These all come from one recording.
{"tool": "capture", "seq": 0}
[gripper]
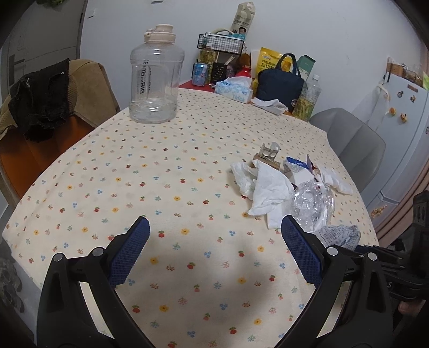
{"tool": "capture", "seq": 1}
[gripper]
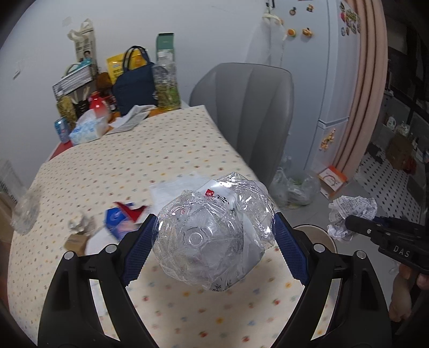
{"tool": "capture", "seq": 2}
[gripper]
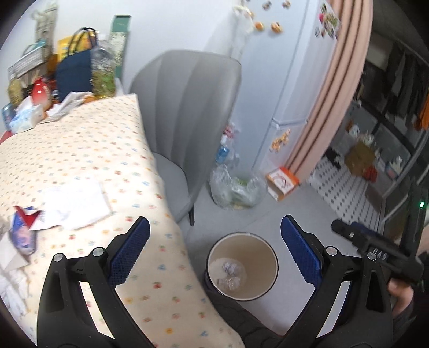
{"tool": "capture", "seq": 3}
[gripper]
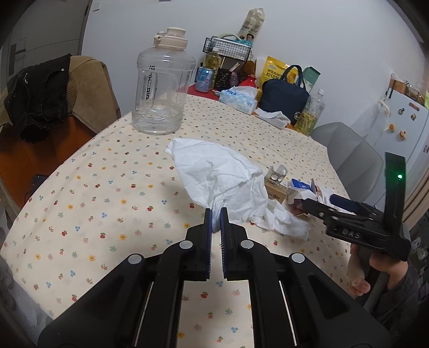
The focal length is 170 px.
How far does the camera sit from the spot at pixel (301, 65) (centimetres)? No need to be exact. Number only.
78
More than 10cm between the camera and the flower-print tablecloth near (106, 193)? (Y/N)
Y
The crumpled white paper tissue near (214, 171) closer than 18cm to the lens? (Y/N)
Y
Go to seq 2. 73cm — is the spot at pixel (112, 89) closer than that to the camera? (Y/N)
Y
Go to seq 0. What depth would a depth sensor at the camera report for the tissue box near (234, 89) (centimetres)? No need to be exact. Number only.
56
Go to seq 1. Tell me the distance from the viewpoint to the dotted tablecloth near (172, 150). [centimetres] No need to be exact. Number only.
37
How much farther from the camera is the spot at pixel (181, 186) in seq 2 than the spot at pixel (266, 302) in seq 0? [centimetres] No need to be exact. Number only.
49
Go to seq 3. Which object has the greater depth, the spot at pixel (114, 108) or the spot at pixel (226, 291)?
spot at pixel (114, 108)
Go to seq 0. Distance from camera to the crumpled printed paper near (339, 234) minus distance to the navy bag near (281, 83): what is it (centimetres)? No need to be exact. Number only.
-49
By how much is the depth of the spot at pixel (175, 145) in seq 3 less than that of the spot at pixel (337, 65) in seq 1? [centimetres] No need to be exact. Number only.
40
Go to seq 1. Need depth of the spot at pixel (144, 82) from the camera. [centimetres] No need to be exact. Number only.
52
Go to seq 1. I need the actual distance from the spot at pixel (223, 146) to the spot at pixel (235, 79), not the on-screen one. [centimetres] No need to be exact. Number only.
43
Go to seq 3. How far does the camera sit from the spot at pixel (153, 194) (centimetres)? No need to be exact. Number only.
21
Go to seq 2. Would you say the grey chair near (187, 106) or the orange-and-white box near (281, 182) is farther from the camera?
orange-and-white box
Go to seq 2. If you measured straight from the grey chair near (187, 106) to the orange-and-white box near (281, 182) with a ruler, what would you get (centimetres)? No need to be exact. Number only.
96
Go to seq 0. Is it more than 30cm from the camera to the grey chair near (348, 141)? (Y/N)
Y
